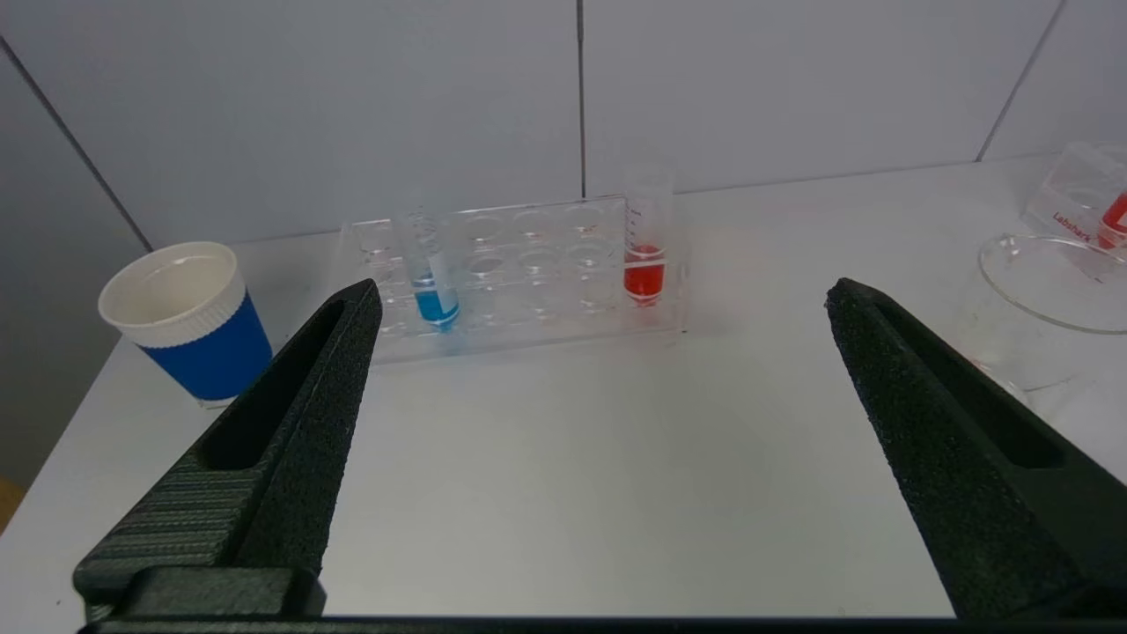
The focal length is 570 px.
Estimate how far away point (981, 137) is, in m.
0.56
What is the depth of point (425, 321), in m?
0.43
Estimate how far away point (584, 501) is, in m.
0.34
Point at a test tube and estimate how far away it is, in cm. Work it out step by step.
Pixel: (651, 269)
Opposite edges: (625, 234), (669, 235)
Size in the image = √((669 - 625)² + (235 - 234)²) = 44 px
Physical size ≈ 2.8 cm
Distance = focal length × physical size / size in the image = 570 × 2.8 / 44 = 36.3 cm
